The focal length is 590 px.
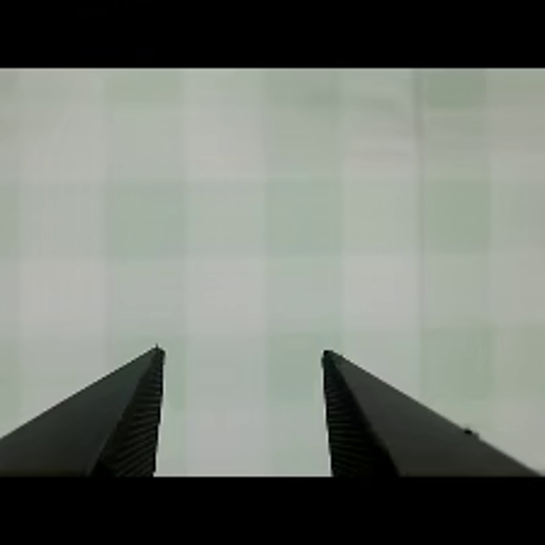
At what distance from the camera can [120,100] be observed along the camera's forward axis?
284 millimetres

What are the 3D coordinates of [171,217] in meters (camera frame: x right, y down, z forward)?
(-0.040, -0.032, 0.287)

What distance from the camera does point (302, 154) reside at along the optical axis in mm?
293

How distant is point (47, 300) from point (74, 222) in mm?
40

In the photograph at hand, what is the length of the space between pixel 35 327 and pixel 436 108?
0.23 m

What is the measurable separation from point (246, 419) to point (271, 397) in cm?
1.6

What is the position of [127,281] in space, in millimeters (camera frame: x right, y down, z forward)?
(-61, 0, 284)

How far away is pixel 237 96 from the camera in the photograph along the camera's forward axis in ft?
0.95

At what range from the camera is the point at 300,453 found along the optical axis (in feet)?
0.95

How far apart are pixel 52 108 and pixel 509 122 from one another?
0.23m

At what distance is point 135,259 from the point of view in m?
0.28

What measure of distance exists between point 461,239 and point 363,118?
8.0 centimetres

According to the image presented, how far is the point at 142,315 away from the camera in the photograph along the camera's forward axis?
28.4 cm

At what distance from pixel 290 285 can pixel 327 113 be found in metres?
0.09

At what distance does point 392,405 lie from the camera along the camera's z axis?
0.298 ft

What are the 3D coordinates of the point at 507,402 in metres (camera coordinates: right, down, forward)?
(0.131, 0.062, 0.302)

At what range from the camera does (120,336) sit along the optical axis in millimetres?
283

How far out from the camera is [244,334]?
28.9 cm
